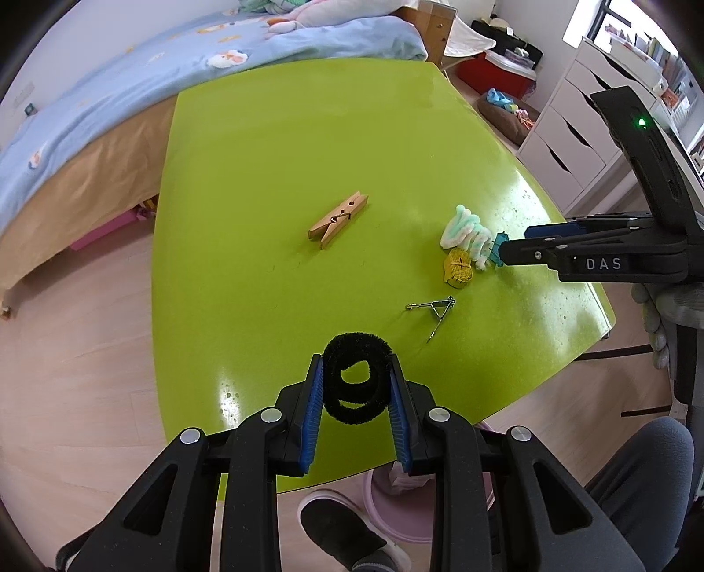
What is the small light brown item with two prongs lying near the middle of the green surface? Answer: A wooden clothespin.
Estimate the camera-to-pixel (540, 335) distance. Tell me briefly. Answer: Pixel (540, 335) has a depth from the camera of 0.191 meters.
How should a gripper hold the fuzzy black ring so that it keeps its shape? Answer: Pinch it gently from both sides, since it looks soft and could squash.
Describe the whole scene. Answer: A green tabletop with a few small items on it stands in a bedroom, with a gripper holding a fuzzy black ring in front of it and another gripper reaching in from the right. A bed with a light blue cover is behind it on the left, and a white chest of drawers is on the right. Part of a person's leg and a shoe can be seen near the bottom.
